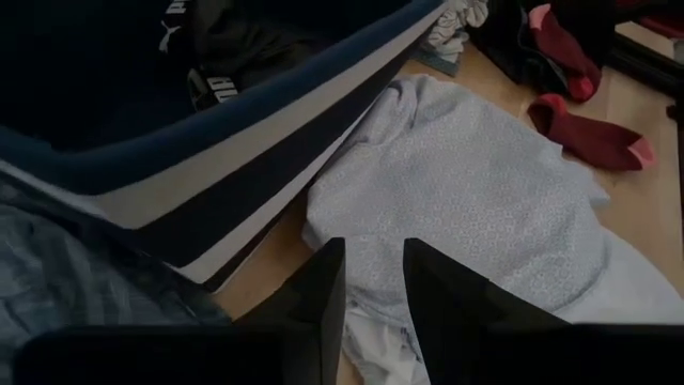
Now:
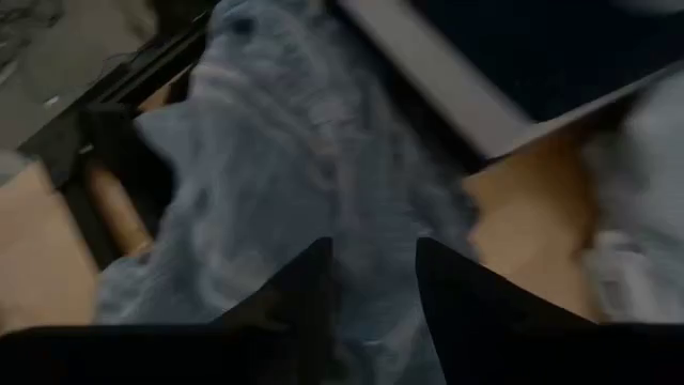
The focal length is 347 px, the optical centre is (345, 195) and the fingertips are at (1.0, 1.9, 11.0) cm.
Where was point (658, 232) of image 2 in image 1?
[359, 288]
